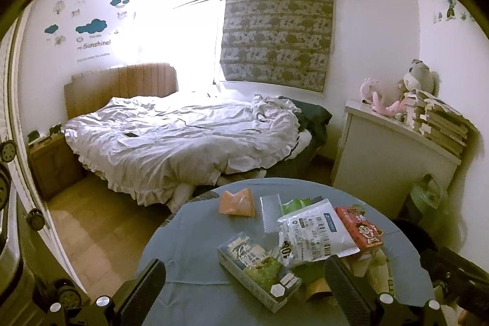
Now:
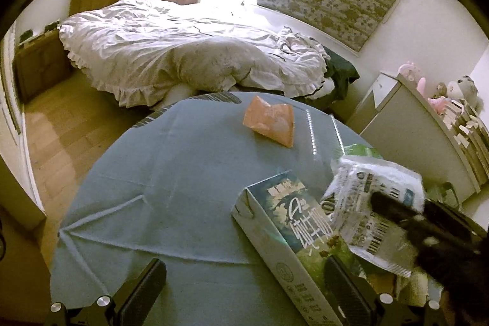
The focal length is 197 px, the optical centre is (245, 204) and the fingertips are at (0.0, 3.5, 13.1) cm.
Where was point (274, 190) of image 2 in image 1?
[231, 244]
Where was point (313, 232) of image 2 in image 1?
[252, 258]
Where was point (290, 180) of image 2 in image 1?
[241, 237]
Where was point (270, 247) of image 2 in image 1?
[235, 271]
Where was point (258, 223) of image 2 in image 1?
[228, 262]
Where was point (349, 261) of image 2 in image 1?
[278, 269]
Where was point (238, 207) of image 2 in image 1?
[219, 258]
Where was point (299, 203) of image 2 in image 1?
[245, 247]
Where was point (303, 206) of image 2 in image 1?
[246, 248]
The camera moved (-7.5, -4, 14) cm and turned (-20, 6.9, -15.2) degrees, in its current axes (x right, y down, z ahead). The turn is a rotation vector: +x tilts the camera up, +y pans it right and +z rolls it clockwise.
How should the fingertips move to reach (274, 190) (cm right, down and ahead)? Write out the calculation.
Same point in image 1: (231, 244)
Lens distortion: small
With the camera's turn undone = (231, 244) rotated by (20, -6.9, 15.2) degrees = (206, 167)
Disparity in x = 206 − 274 = -68 px
Pixels from centre = 206 − 245 = -39 px
Depth = (focal length × move right − pixels from centre × move ahead) ÷ disparity = (197 × (-7.5) − (-39) × 14) ÷ (-68) = (-1477.5 − (-546)) ÷ (-68) = -931.5 ÷ (-68) = 13.7 cm
Right of the camera = (x − centre x) × depth ÷ focal length = (274 − 245) × 13.7 ÷ 197 = 2.0 cm
Down from the camera = (y − centre y) × depth ÷ focal length = (190 − 204) × 13.7 ÷ 197 = -1.0 cm
Offset = (right, down, depth) − fingertips = (2.0, -1.0, 13.7) − (0.0, 3.5, 13.1) = (2.0, -4.5, 0.6) cm
Would the fingertips close on that exact spot? no
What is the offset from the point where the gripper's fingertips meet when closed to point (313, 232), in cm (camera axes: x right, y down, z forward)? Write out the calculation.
Same point in image 1: (252, 258)
Lens distortion: small
With the camera's turn undone = (252, 258) rotated by (20, -6.9, 15.2) degrees = (223, 186)
Disparity in x = 223 − 313 = -90 px
Pixels from centre = 223 − 245 = -22 px
Depth = (focal length × move right − pixels from centre × move ahead) ÷ disparity = (197 × (-7.5) − (-22) × 14) ÷ (-90) = (-1477.5 − (-308)) ÷ (-90) = -1169.5 ÷ (-90) = 13.0 cm
Right of the camera ≈ 4.7 cm
Down from the camera ≈ 2.0 cm
Offset = (right, down, depth) − fingertips = (4.7, 2.0, 13.0) − (0.0, 3.5, 13.1) = (4.7, -1.5, -0.1) cm
Would the fingertips close on that exact spot? maybe
